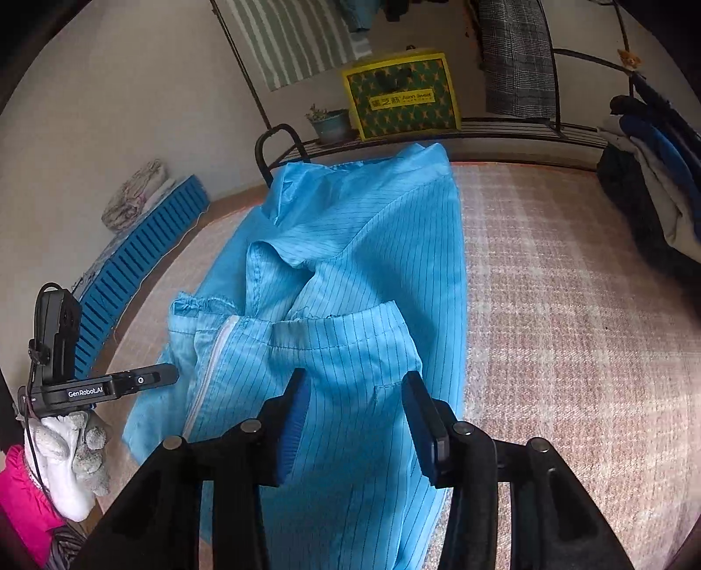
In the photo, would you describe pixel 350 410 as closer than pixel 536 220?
Yes

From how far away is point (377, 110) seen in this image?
0.696 metres

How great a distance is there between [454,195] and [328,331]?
20.6cm

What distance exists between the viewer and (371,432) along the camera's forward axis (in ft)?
0.413

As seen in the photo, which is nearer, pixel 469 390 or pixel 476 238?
pixel 469 390

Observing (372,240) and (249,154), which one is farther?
(249,154)

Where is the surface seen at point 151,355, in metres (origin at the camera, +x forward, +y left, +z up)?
(0.326, 0.313, -0.080)

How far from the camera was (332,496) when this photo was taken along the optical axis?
0.108m

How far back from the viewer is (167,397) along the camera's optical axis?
0.215 m

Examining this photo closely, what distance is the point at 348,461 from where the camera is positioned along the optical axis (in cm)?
12.0

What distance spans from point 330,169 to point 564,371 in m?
0.445

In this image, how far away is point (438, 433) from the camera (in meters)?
0.072

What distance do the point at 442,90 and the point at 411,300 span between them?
2.506ft

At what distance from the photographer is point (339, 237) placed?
269mm

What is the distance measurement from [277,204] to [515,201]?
13.49 inches

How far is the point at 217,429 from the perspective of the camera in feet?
0.427

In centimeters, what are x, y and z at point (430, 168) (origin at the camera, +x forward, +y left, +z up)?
(29.1, -9.4, 16.5)

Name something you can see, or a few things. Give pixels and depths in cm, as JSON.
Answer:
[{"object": "garment", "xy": [363, 272], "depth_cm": 23.5}, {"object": "potted plant", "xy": [331, 122], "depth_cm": 81.3}, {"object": "blue slatted panel", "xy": [140, 259], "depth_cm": 135.5}, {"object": "yellow-green bag", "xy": [401, 99], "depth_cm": 63.9}]
